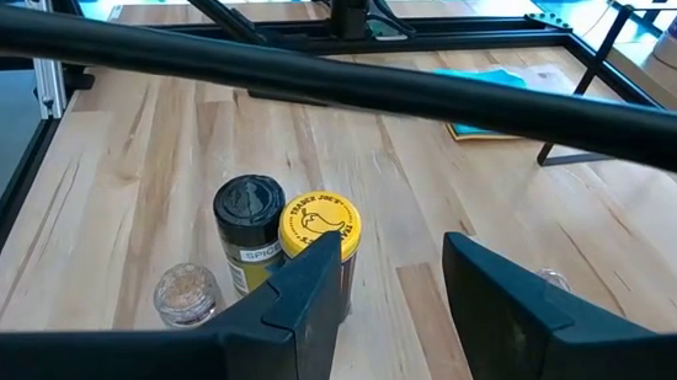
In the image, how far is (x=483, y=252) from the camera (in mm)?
89

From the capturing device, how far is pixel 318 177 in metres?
0.413

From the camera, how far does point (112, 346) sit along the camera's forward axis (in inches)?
1.41

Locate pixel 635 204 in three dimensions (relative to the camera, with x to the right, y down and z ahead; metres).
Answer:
(0.316, 0.016, 0.407)

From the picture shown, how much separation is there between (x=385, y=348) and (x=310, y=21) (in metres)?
0.496

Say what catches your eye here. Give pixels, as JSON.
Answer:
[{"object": "yellow-lidded jar", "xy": [320, 230]}]

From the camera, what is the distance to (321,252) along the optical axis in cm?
9.1

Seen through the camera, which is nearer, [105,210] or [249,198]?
[249,198]

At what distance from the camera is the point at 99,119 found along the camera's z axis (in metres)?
0.459

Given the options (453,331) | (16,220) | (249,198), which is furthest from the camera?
(16,220)

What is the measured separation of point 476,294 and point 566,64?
66.0cm

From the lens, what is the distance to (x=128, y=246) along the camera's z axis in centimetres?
34.8

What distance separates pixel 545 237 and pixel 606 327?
35.5cm

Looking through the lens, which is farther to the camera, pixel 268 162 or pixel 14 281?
pixel 268 162

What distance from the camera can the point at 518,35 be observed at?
630mm

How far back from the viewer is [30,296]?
0.314 meters

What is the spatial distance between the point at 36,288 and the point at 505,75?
561 mm

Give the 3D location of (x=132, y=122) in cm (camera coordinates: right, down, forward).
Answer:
(-23.3, -7.7, 45.9)
